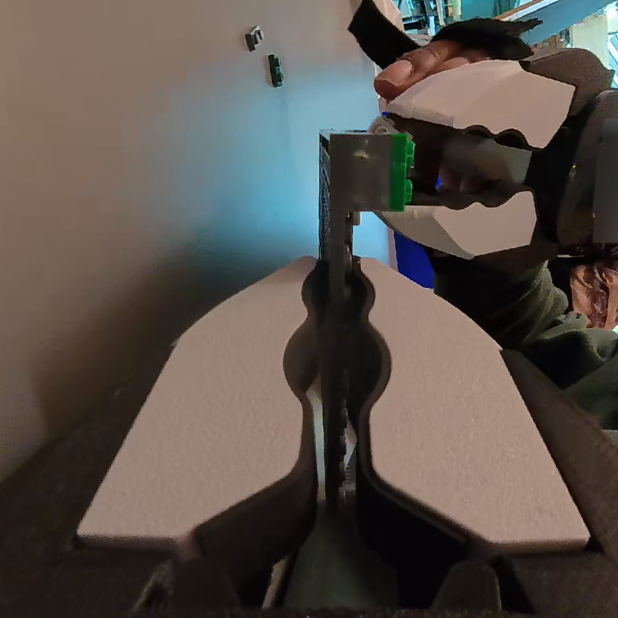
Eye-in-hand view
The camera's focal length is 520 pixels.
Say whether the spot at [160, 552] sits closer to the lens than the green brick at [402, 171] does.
yep
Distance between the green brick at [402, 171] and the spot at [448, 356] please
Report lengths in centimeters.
4.0 cm
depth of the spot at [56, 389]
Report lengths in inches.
5.1 in
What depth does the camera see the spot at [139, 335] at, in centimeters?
16.0 cm
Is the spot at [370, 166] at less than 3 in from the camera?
nope
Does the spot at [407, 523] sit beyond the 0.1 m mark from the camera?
nope
